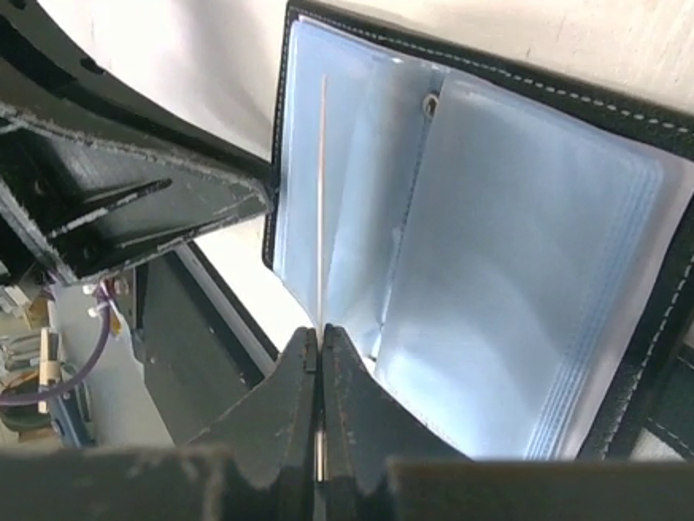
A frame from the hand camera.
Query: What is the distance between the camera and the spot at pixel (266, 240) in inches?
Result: 9.7 in.
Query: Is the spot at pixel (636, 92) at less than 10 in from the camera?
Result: Yes.
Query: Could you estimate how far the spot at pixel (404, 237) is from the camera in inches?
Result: 6.7 in.
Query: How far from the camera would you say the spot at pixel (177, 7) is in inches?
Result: 11.7 in.
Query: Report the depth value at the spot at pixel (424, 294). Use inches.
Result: 6.6 in.
